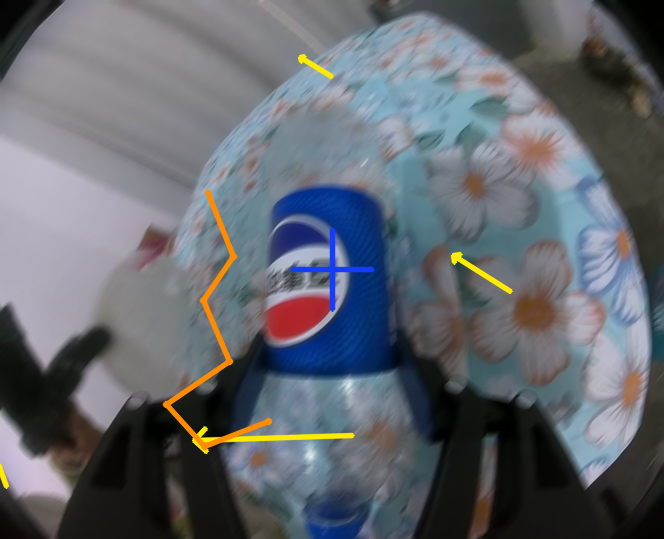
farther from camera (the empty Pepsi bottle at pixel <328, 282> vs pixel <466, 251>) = Pixel <466, 251>
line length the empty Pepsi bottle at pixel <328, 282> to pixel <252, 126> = 40.9 cm
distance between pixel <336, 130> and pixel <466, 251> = 9.2 cm
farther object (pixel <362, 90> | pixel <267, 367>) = Pixel <362, 90>
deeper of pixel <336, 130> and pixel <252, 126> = Pixel <252, 126>
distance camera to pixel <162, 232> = 123.4 cm
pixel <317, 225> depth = 10.4 cm
